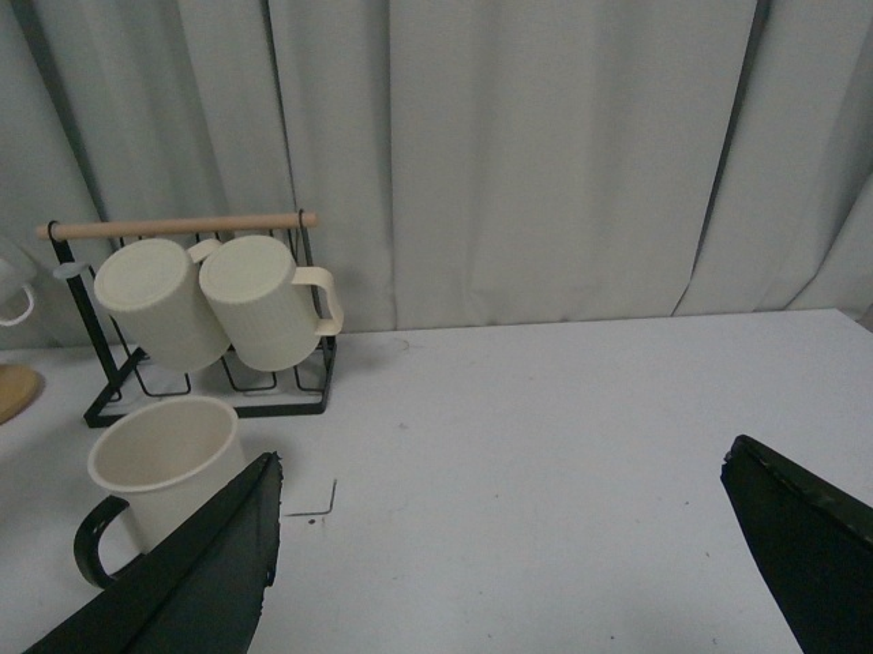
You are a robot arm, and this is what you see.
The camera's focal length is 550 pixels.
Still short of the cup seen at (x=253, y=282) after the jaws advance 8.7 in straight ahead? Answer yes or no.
Yes
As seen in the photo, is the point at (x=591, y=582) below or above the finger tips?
Below
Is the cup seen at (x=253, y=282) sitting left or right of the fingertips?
Left
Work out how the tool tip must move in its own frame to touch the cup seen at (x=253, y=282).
6.0 in to the left; 4.2 in down; 12.1 in forward
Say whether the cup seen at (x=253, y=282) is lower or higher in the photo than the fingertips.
Higher
